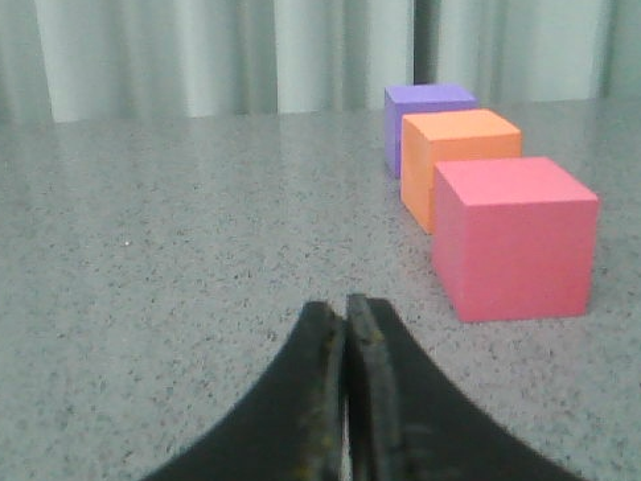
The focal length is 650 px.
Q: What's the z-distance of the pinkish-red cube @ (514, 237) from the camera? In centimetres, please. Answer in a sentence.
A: From the viewpoint of this photo, the pinkish-red cube @ (514, 237) is 28.4 cm away.
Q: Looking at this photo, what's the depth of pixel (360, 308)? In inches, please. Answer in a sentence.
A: In this image, the depth of pixel (360, 308) is roughly 4.6 in.
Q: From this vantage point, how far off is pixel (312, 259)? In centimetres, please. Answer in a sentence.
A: The z-distance from the camera to pixel (312, 259) is 36.7 cm.
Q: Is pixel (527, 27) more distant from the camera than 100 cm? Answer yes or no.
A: no
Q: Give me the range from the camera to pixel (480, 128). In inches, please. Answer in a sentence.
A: The camera is separated from pixel (480, 128) by 15.1 in.
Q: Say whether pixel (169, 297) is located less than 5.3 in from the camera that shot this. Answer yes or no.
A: no
